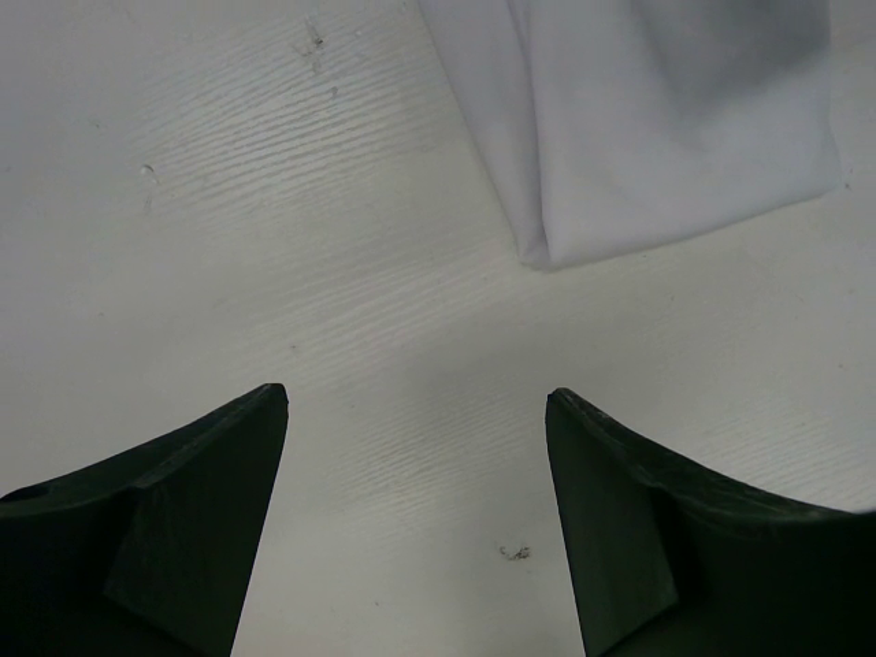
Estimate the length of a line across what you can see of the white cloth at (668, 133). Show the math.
Real size: about 17.1 cm
Edges: (472, 133), (830, 133)
Apparent size = 830 - 472 = 358 px
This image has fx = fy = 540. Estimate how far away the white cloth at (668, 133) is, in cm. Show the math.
Distance = focal length * real size / apparent size = 540 * 17.1 / 358 = 25.8 cm
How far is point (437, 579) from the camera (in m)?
0.293
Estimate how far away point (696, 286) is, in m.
0.265
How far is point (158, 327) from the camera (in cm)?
25.9
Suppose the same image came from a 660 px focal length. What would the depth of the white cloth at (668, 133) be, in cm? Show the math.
Distance = focal length * real size / apparent size = 660 * 17.1 / 358 = 31.5 cm
